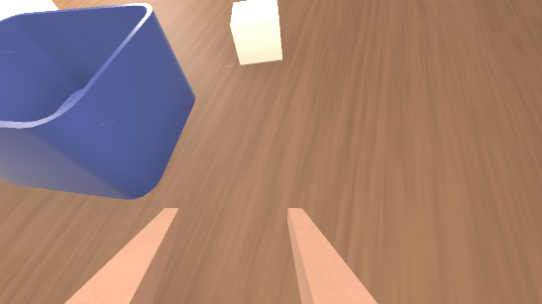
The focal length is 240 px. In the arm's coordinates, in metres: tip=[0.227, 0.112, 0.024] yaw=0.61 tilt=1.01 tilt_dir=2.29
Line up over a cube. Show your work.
Cube: pixel (257, 31)
Going straight down, the gripper lands at: (249, 236)
Gap right in the image ≈ 0.012 m
Gap up in the image ≈ 0.161 m
Image right, in the arm's axes = (cos(yaw), sin(yaw)) = (cos(0.61), sin(0.61)) = (0.820, 0.573)
Image up, in the arm's axes = (-sin(yaw), cos(yaw)) = (-0.573, 0.820)
Move = gap right × image right + gap up × image up = 0.012 × (0.820, 0.573) + 0.161 × (-0.573, 0.820) = (-0.082, 0.139) m
Goal = tip + move = (0.227, 0.112) + (-0.082, 0.139) = (0.145, 0.251) m
Distance to move = √((-0.082)² + 0.139²) = 0.161 m
Lined up already (within 0.02 m)? 0.161 ≥ 0.02, so no
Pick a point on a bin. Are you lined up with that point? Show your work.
Bin: pixel (43, 77)
Going straight down, the gripper lands at: (249, 236)
Gap right in the image ≈ -0.190 m
Gap up in the image ≈ 0.140 m
Image right, in the arm's axes = (cos(yaw), sin(yaw)) = (cos(0.61), sin(0.61)) = (0.820, 0.573)
Image up, in the arm's axes = (-sin(yaw), cos(yaw)) = (-0.573, 0.820)
Move = gap right × image right + gap up × image up = -0.190 × (0.820, 0.573) + 0.140 × (-0.573, 0.820) = (-0.236, 0.006) m
Goal = tip + move = (0.227, 0.112) + (-0.236, 0.006) = (-0.009, 0.118) m
Distance to move = √((-0.236)² + 0.006²) = 0.236 m
Lined up (within 0.02 m)? 0.236 ≥ 0.02, so no
